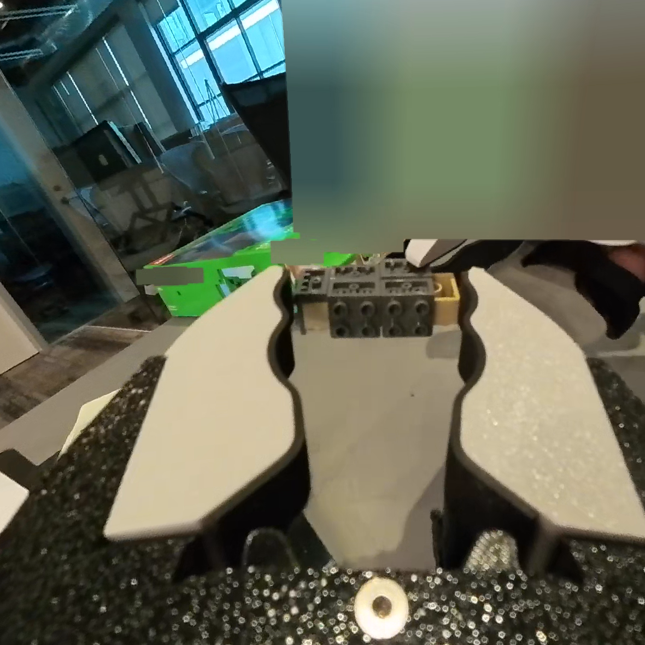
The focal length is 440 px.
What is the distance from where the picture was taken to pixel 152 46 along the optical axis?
5.045 m

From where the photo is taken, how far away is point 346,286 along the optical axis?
0.133 m

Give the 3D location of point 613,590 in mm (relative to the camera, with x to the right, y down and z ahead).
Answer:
(37, 33, 52)

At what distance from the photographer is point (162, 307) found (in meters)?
3.232

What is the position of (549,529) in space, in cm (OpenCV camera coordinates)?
(3.2, 2.9, 6.0)

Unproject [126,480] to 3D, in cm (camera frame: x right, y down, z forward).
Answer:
(-2.9, 2.4, 7.3)

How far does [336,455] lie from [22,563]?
0.210 meters

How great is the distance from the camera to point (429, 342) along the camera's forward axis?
323mm

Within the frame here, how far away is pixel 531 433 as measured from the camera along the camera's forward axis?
0.237ft

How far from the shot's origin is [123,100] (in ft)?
17.083

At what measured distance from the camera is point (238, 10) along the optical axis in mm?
4729

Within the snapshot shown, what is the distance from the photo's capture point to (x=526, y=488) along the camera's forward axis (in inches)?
2.54

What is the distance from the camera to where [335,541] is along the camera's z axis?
0.213 m
